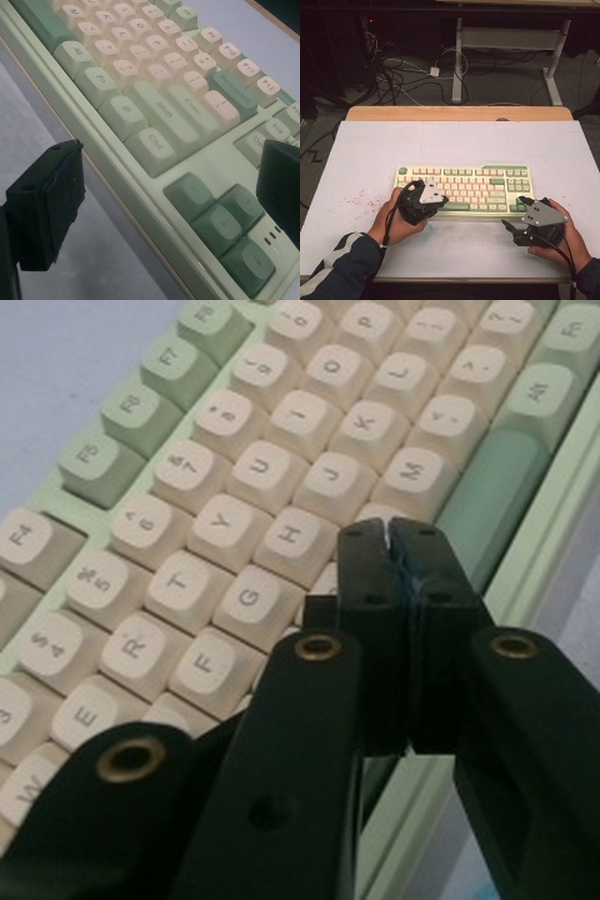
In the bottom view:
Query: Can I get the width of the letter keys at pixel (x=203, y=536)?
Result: approx. 22 millimetres
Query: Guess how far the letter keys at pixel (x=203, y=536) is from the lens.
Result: approx. 179 millimetres
